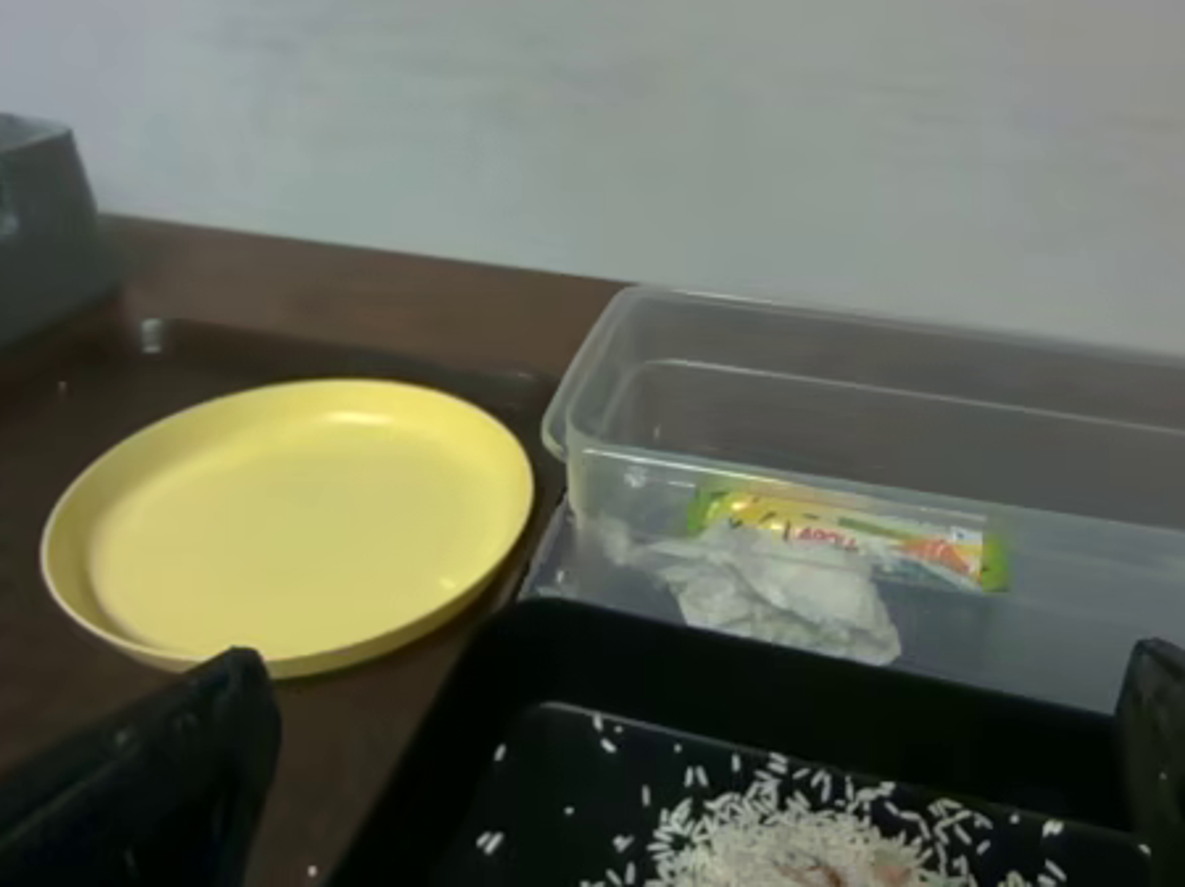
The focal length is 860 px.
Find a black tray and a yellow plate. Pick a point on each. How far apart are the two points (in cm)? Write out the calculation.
Black tray: at (714, 693), depth ≈ 28.2 cm
Yellow plate: at (293, 527), depth ≈ 36.0 cm
Offset in the image plane ≈ 18.0 cm
Depth offset = 36.0 − 28.2 = 7.8 cm
Total distance = √(offset in the image plane² + depth offset²) = √(18.0² + 7.8²) = 19.6 cm
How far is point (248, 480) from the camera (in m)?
0.383
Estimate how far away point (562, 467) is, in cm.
41.3
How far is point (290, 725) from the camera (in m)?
0.280
